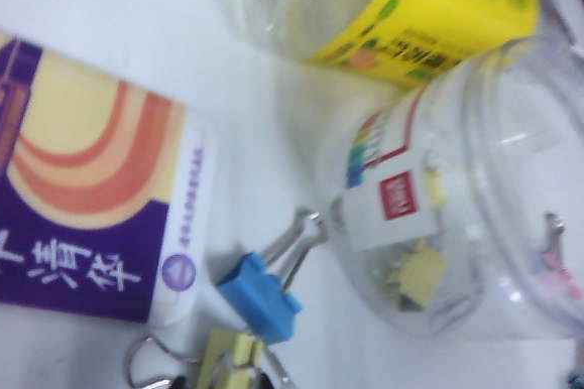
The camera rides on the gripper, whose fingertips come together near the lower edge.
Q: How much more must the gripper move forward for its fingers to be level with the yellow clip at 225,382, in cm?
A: 1.7
